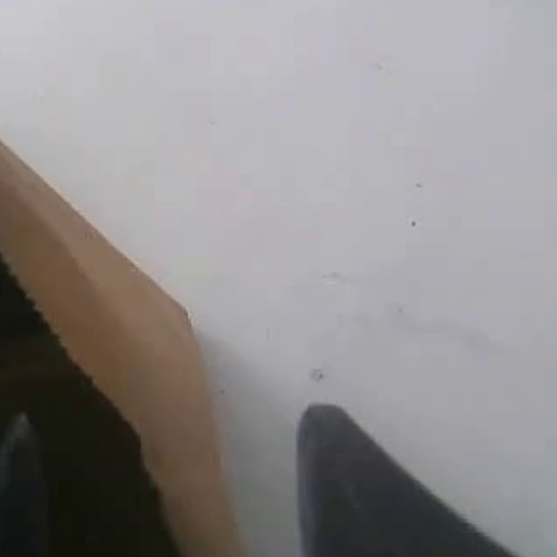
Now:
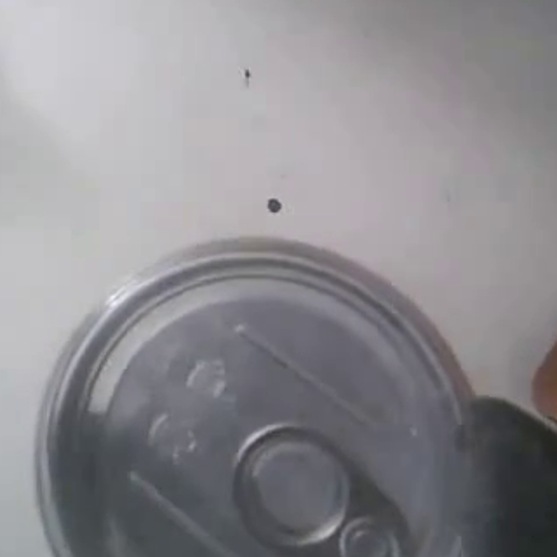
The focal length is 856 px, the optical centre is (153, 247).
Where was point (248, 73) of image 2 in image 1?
out of view
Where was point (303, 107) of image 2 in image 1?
out of view
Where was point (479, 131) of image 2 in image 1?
out of view
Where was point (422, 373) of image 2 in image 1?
out of view
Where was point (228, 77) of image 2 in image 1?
out of view
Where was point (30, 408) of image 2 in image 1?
out of view
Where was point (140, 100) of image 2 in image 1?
out of view
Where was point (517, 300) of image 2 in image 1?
out of view
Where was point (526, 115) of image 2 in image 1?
out of view
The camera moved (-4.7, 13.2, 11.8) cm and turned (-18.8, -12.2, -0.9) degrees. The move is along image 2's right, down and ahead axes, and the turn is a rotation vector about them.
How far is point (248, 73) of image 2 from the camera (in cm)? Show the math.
Match in image 1: out of view, so can't triangulate
Depth by eye: about 27.6 cm
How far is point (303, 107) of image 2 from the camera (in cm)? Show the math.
Match in image 1: out of view, so can't triangulate
Depth by eye: about 27.2 cm
